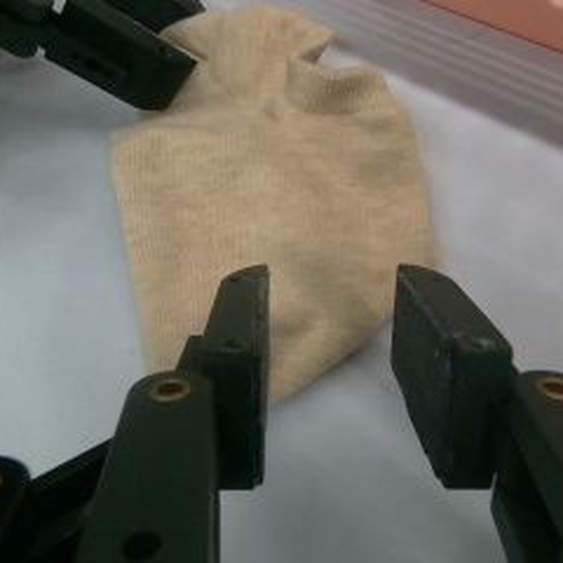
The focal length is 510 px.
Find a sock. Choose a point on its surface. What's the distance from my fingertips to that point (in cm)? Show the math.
Where the fingertips would meet: at (331, 320), depth ~ 11.2 cm
Sock: at (275, 177), depth ~ 12.7 cm
Ahead = object depth - fingertip depth = 12.7 - 11.2 = 1.5 cm
Right of the fingertips ~ -1.3 cm
Down from the fingertips ~ -3.4 cm
Straight-line distance = sqrt(ahead**2 + right**2 + down**2) = sqrt(1.5**2 + (-1.3)**2 + (-3.4)**2) = 3.9 cm
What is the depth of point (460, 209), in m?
0.145
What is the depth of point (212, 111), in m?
0.153
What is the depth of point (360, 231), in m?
0.123
